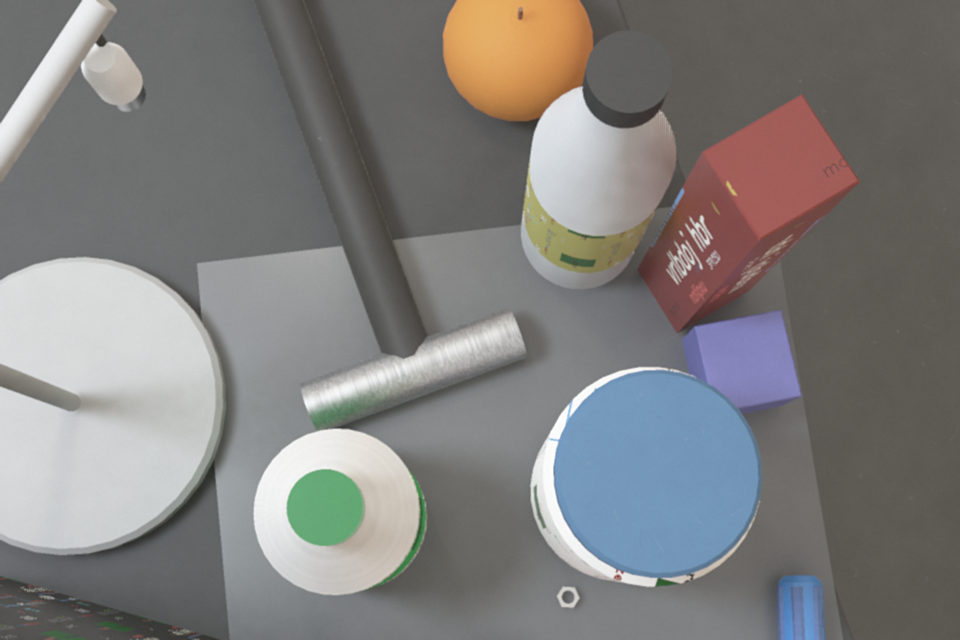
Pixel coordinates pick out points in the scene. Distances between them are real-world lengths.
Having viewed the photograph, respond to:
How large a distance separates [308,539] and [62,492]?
0.619 feet

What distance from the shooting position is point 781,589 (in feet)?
2.102

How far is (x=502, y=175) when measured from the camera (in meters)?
0.693

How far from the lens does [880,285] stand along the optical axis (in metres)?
1.575

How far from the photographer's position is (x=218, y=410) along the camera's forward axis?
2.157 feet

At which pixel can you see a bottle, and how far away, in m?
(339, 513), 0.521 m

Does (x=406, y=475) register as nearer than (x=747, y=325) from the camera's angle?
Yes

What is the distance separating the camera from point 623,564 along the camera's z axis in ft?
1.660

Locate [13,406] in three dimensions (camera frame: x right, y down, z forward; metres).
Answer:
(-0.230, 0.043, 0.656)

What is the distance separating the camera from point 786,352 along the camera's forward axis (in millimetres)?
633

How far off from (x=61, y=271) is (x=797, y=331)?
1.071 metres

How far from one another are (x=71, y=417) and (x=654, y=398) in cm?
30.3

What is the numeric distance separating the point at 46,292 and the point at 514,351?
23.6 centimetres

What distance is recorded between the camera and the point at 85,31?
0.412m

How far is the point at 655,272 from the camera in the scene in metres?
0.649

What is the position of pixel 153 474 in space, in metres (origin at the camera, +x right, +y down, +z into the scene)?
(-0.160, 0.076, 0.651)

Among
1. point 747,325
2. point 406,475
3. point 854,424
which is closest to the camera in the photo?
point 406,475
